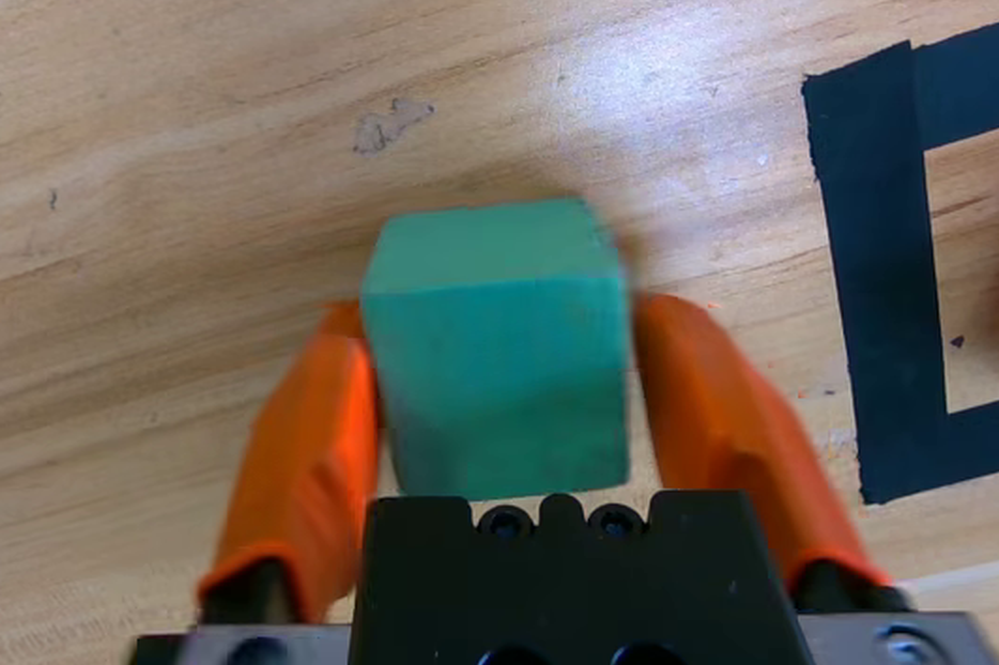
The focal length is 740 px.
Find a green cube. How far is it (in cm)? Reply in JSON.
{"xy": [494, 305], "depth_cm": 11.1}
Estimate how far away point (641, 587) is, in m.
0.068
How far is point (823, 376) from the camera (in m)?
0.161
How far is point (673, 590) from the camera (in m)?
0.068
